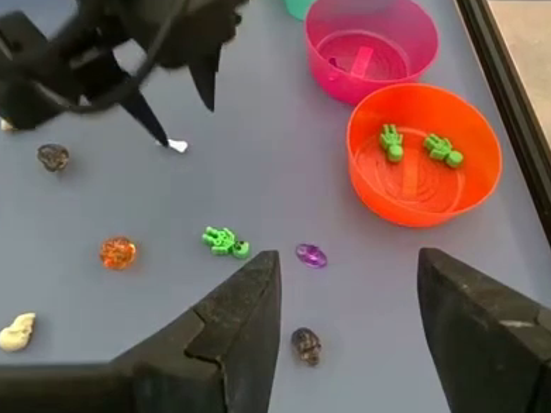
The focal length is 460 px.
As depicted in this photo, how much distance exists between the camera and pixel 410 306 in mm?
324

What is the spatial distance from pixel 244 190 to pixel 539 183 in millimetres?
242

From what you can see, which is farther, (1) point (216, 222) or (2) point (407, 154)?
(2) point (407, 154)

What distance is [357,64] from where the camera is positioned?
42.5 centimetres

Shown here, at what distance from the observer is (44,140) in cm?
37.5

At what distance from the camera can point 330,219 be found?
1.158 feet

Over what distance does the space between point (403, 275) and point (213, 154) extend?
177 millimetres

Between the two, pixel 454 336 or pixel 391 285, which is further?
pixel 391 285

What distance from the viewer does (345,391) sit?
29.7 cm

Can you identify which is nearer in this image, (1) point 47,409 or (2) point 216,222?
(1) point 47,409

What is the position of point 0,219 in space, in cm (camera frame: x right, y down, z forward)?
(-19.8, 0.9, 34.2)

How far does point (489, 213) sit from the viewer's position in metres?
0.36

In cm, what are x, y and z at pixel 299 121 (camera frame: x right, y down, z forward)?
(2.1, -7.3, 39.4)

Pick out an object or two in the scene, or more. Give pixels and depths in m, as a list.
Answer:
- pink bowl [372,38]: 0.440 m
- orange bowl [422,152]: 0.381 m

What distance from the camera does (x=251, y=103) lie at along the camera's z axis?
1.316 ft

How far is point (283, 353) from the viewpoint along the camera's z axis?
30.7cm

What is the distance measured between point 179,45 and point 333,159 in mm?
182

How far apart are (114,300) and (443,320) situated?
0.896 feet
